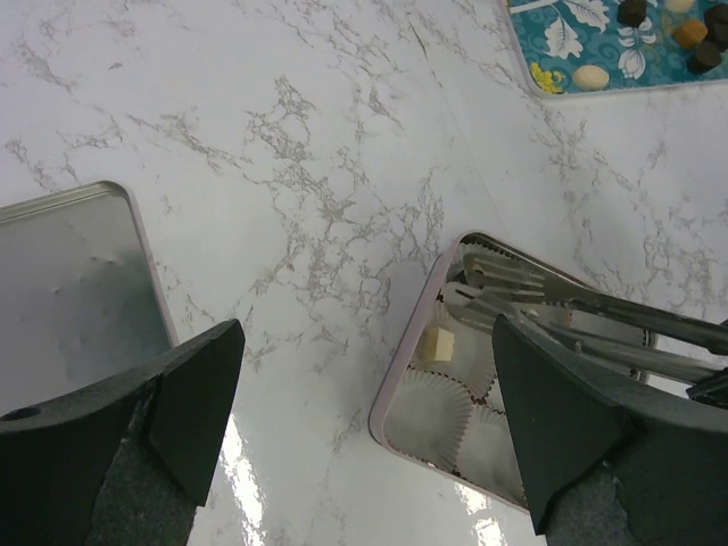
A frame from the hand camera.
Which is further off, the flat metal lid at pixel <68, 286> or point <648, 397>?
the flat metal lid at pixel <68, 286>

What's the depth of point <438, 305> in this frame?
about 35.8 cm

Not the pixel distance, the real one: how far is the flat metal lid at pixel <68, 286> from point <237, 509>?
about 21.9 cm

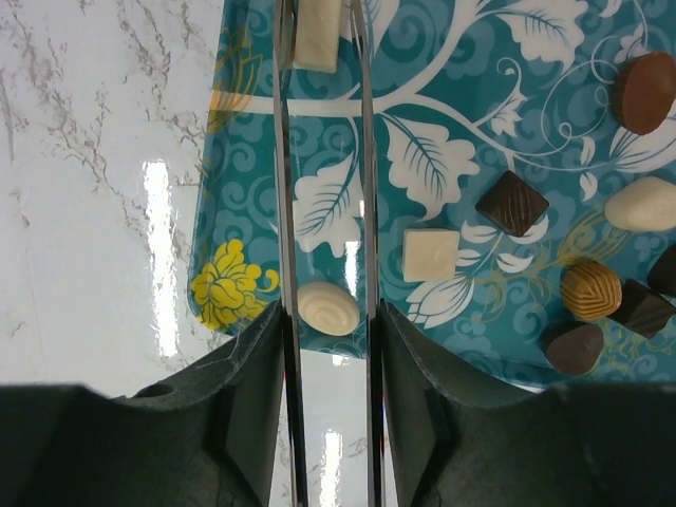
What's the depth of the dark diamond at pixel <513, 202> in this frame?
about 21.1 cm

Not the pixel distance, the real one: how far is the white bar chocolate at pixel <316, 41> from the dark diamond at pixel <513, 202>?
about 12.5 cm

